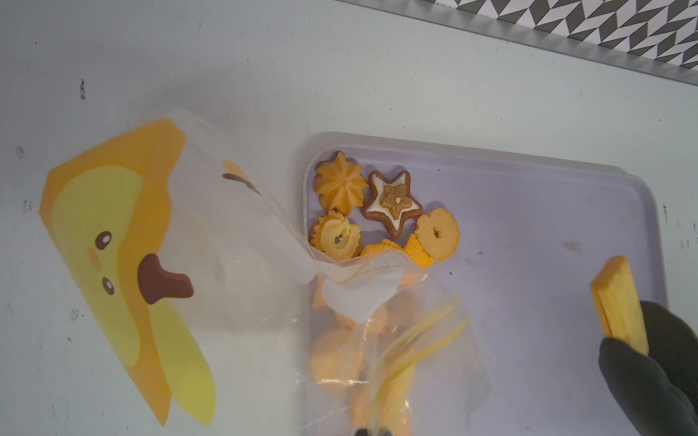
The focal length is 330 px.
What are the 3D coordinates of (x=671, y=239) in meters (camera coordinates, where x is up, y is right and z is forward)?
(-0.025, 0.389, 0.385)

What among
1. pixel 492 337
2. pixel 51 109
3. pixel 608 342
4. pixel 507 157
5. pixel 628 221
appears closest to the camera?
pixel 608 342

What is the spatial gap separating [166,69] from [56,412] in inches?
8.88

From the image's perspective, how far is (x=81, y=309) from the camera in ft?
0.675

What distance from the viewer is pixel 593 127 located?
0.385m

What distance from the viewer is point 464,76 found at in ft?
1.128

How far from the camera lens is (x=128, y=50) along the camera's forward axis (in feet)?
0.826

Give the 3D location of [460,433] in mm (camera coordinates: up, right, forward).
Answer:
(-169, 93, 254)

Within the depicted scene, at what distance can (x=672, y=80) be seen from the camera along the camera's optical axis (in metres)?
0.448

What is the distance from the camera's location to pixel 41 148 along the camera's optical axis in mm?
221

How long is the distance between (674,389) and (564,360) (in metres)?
0.168

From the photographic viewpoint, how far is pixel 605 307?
0.162 metres

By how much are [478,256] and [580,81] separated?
0.837 ft

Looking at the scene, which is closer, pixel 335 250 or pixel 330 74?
pixel 335 250

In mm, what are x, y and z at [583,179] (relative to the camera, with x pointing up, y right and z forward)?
(38, 257, 358)

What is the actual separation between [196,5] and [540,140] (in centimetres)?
34.1

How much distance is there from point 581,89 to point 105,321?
0.504 meters

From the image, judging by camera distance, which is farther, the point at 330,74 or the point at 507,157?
the point at 507,157

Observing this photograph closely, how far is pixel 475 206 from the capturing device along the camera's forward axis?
0.308 metres

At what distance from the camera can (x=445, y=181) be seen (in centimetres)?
30.4

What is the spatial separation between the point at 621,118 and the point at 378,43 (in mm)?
317

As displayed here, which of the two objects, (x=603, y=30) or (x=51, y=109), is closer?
(x=51, y=109)

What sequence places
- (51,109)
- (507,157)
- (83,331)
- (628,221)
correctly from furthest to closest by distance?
1. (628,221)
2. (507,157)
3. (51,109)
4. (83,331)
